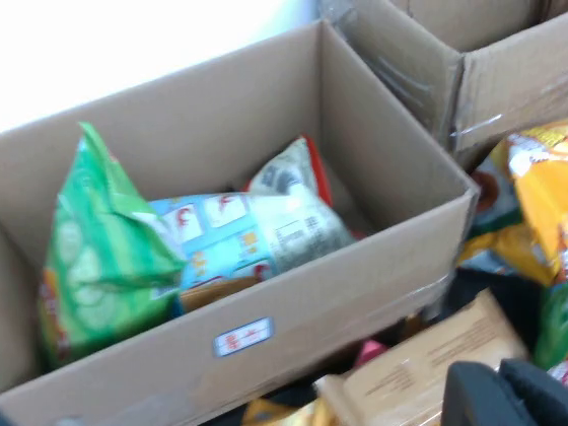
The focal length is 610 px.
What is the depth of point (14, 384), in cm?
35.9
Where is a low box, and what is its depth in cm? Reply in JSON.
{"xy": [264, 325], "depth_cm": 37.9}
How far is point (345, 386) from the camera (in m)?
0.41
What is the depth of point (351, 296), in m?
0.40
